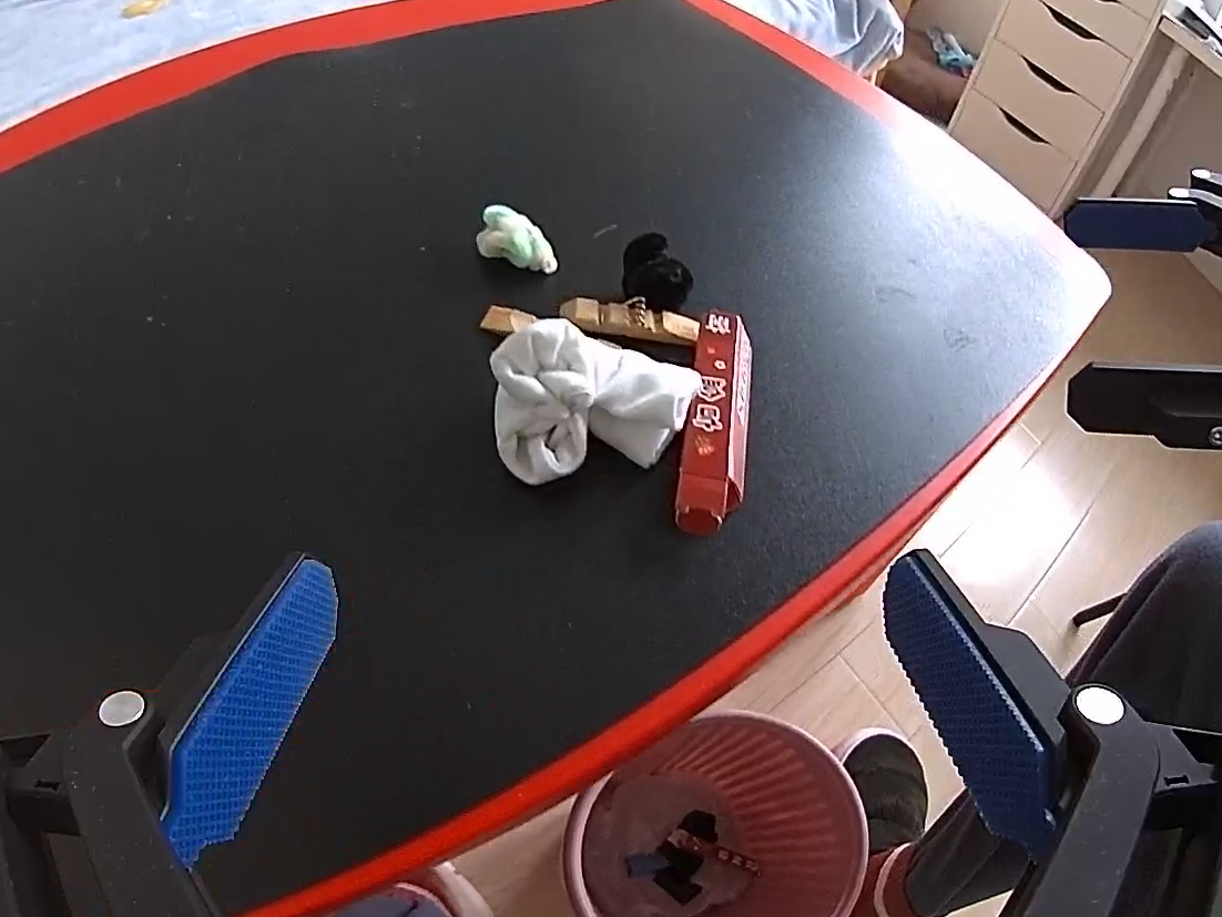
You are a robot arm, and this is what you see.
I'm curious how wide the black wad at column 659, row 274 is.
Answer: 2.8 cm
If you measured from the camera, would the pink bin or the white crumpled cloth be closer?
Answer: the white crumpled cloth
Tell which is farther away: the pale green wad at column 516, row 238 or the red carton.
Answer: the pale green wad
